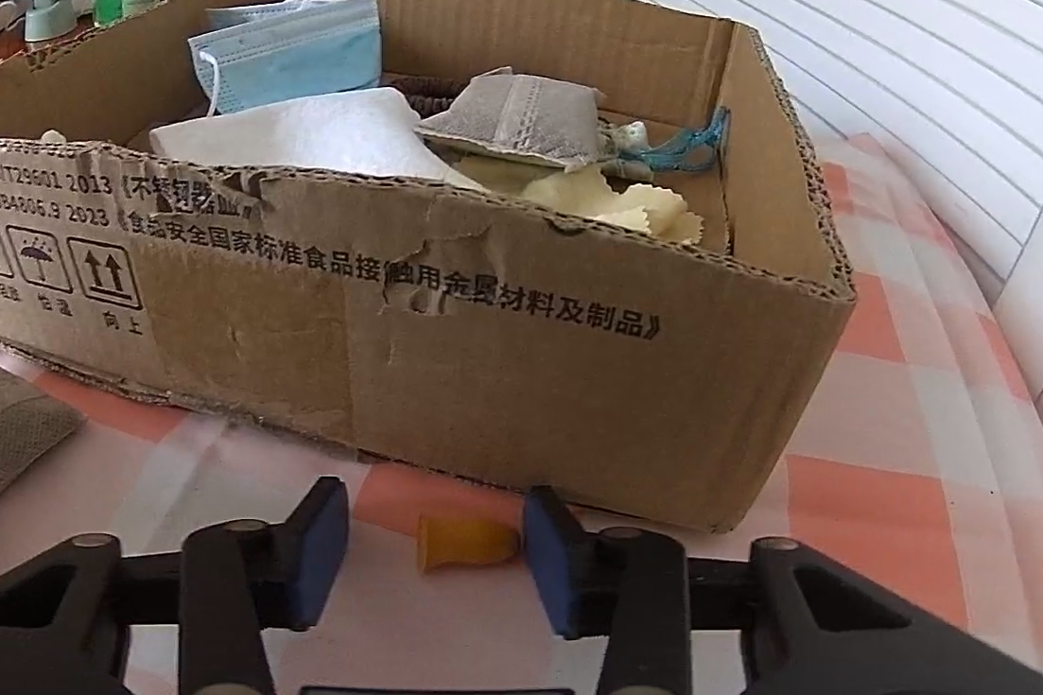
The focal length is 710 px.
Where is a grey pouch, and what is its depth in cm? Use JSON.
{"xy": [536, 120], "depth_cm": 23.8}
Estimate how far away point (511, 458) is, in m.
0.158
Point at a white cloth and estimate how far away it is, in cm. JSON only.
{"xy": [353, 132], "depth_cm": 23.1}
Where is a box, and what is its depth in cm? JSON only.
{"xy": [505, 341], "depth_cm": 13.7}
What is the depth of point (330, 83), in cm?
27.3
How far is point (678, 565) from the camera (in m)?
0.093
